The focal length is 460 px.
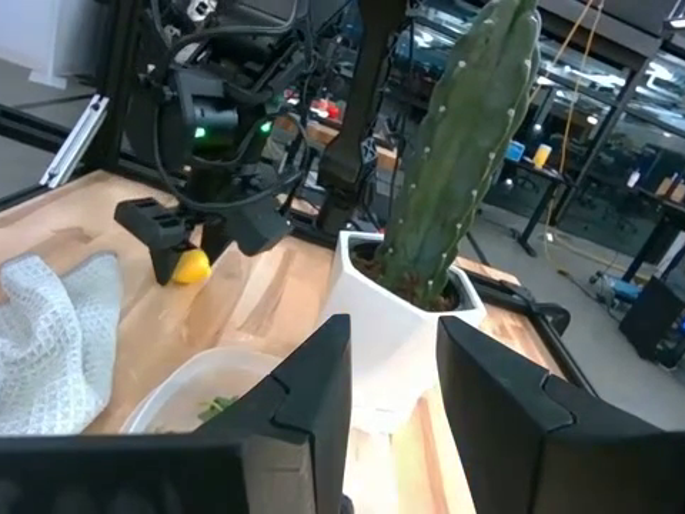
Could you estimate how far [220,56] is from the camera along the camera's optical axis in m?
0.352

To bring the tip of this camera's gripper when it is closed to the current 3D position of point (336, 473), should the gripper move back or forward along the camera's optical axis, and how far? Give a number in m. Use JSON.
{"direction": "back", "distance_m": 0.031}

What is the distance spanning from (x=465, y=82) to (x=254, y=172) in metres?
0.205

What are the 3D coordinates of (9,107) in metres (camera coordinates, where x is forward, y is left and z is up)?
(0.730, 0.513, 0.230)

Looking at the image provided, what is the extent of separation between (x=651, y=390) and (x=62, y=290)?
3270 mm

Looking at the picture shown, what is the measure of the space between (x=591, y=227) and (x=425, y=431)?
5237 millimetres

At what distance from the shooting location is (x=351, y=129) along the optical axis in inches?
25.57

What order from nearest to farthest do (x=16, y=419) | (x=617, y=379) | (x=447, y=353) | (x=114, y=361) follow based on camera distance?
(x=447, y=353)
(x=16, y=419)
(x=114, y=361)
(x=617, y=379)

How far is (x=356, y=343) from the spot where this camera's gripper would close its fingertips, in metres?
0.277

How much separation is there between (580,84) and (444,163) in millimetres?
5035

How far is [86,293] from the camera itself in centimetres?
42.2

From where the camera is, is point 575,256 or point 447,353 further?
point 575,256

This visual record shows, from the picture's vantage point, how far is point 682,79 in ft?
14.442

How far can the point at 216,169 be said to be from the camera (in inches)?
15.50

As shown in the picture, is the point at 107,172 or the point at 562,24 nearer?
the point at 107,172

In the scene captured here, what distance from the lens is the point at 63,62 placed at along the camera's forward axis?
11.838 feet

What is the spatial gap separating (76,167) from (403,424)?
1.921ft

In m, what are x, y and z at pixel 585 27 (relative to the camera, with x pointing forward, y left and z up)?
(4.341, -2.347, 2.208)

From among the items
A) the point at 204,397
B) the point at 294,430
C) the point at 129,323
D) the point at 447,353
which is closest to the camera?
the point at 294,430

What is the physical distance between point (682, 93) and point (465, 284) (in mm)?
5447

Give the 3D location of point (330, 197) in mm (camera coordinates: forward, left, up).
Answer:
(732, 18, 93)

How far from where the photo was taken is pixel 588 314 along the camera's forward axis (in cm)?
353.9

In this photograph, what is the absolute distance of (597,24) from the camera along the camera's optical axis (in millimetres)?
4322

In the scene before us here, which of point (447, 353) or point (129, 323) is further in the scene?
point (129, 323)

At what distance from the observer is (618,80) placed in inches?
175.86

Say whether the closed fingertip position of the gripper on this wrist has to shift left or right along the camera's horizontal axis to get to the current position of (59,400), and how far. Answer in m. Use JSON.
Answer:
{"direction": "left", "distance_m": 0.190}

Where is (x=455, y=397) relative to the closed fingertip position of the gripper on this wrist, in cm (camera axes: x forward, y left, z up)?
(-1.6, -0.8, -1.0)
